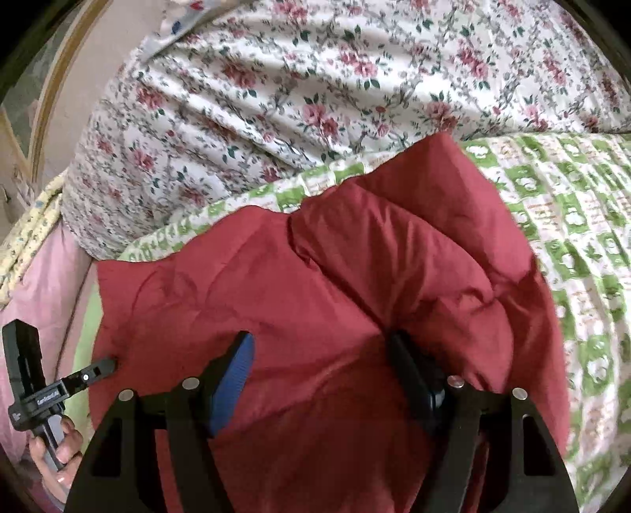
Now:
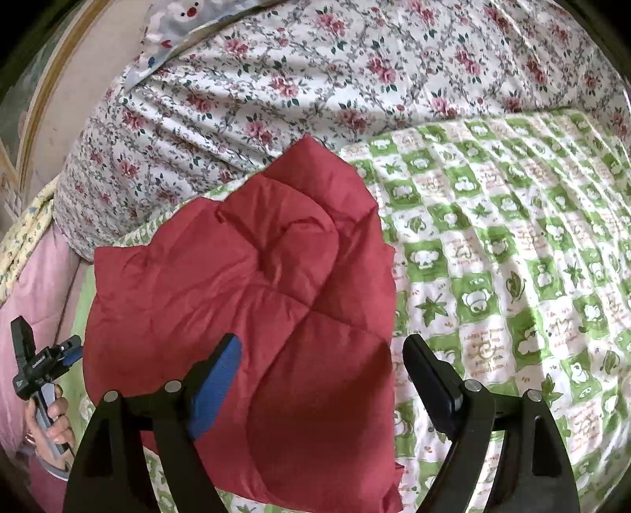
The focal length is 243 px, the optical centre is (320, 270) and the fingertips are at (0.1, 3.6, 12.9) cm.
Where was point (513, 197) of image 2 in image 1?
[614, 237]
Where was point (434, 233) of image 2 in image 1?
[558, 280]
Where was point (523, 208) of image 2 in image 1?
[623, 251]
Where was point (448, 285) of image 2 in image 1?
[575, 351]
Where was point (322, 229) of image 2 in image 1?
[479, 298]
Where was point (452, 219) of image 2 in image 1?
[569, 262]
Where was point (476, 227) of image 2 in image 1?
[594, 275]
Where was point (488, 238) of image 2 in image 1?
[604, 290]
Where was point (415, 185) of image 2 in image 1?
[528, 212]
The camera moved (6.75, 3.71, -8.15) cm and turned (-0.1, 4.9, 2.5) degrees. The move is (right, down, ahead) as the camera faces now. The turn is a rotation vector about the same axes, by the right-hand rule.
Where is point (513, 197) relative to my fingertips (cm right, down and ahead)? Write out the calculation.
Same point in image 1: (614, 237)
Lens distortion: too large to triangulate
Estimated depth ≈ 20.0 cm
Right of the camera ≈ 21.8 cm
Down from the camera ≈ -8.2 cm
Offset = (right, down, depth) − fingertips = (21.8, -8.2, 20.0) − (0.1, 3.6, 12.9) = (21.7, -11.8, 7.1) cm
Between the fingers? no
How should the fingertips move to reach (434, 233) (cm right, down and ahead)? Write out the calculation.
Same point in image 1: (558, 280)
Lens distortion: too large to triangulate
Estimated depth ≈ 22.1 cm
Right of the camera ≈ 11.4 cm
Down from the camera ≈ -3.7 cm
Offset = (right, down, depth) − fingertips = (11.4, -3.7, 22.1) − (0.1, 3.6, 12.9) = (11.3, -7.3, 9.2) cm
Between the fingers? no
